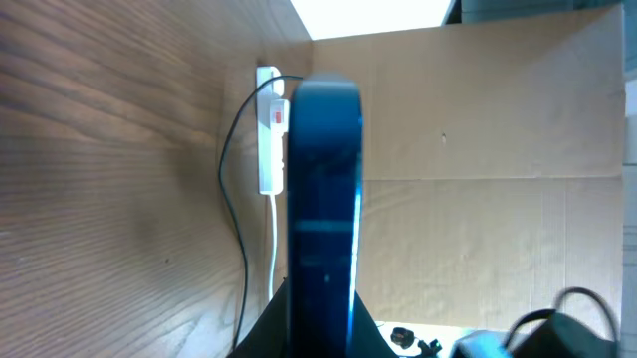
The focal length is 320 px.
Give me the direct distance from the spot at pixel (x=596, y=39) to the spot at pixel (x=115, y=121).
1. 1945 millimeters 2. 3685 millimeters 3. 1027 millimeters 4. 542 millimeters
3
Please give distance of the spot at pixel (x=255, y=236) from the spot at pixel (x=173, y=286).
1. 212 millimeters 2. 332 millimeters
1
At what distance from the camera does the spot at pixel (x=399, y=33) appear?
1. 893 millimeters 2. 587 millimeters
1
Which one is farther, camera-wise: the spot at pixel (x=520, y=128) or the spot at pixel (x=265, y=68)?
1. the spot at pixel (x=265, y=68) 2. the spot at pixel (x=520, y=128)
2
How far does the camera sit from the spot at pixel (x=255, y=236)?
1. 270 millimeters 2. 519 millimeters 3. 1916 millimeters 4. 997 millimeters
2
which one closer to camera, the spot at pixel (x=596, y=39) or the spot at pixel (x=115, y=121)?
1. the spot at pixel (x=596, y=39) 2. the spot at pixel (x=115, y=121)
2
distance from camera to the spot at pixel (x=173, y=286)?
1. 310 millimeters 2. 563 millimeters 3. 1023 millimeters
1
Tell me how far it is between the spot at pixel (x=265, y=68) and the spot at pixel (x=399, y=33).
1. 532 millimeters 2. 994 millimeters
1
